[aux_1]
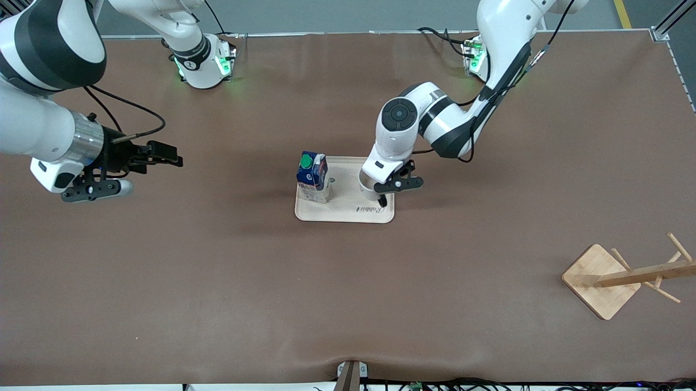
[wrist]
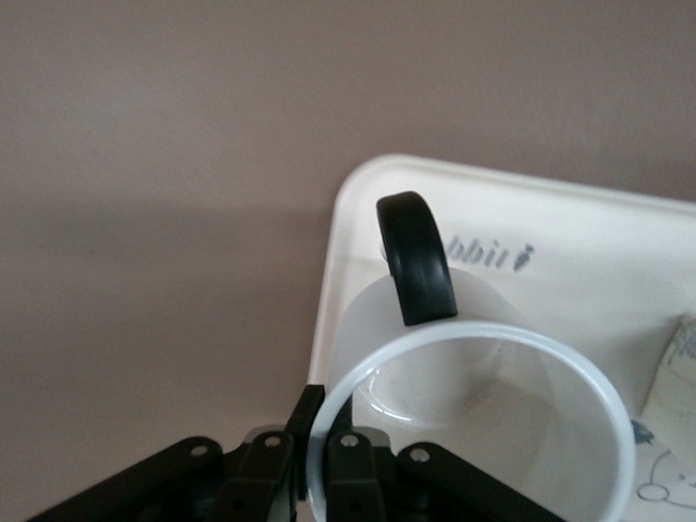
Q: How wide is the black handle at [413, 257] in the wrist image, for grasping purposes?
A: About 1.6 cm.
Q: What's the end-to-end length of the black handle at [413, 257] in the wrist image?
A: About 3.9 cm.
